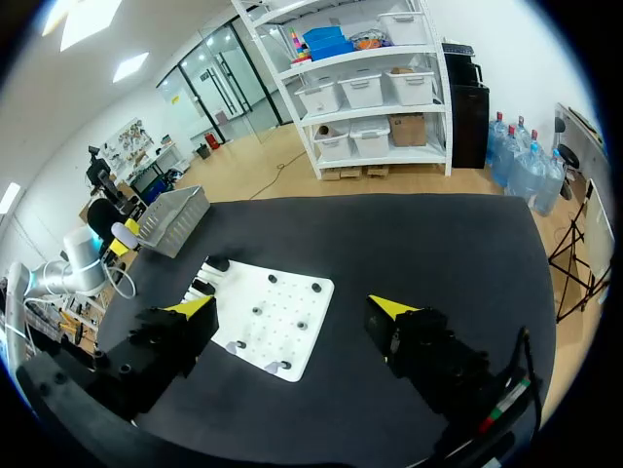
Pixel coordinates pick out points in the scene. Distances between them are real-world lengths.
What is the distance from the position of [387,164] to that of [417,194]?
1.382m

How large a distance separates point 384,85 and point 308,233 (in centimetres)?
147.3

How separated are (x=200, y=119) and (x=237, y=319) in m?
4.781

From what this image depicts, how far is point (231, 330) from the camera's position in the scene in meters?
0.294

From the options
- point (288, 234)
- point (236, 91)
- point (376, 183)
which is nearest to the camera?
point (288, 234)

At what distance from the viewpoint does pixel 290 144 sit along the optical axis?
2629 millimetres

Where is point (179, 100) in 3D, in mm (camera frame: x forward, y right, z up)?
(3373, -2651, 2813)

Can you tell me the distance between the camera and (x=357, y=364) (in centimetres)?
20.4

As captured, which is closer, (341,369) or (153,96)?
(341,369)

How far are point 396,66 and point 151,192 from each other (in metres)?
3.935

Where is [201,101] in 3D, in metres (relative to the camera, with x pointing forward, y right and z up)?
(3.392, -2.057, 2.641)

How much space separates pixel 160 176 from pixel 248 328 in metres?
4.050

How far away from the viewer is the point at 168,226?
485 mm

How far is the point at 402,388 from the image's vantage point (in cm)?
16.0

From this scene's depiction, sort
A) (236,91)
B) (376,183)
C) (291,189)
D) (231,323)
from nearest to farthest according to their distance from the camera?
(231,323), (376,183), (291,189), (236,91)

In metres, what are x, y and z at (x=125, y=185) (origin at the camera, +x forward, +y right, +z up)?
(2.336, -2.737, 0.656)

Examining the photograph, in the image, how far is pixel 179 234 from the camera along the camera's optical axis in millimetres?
522

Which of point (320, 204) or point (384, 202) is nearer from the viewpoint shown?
point (384, 202)

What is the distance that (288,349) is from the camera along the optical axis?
24.3 centimetres

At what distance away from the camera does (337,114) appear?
1.289 metres

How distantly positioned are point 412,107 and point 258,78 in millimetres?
2883

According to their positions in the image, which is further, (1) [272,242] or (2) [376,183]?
(2) [376,183]

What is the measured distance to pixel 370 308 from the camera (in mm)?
95
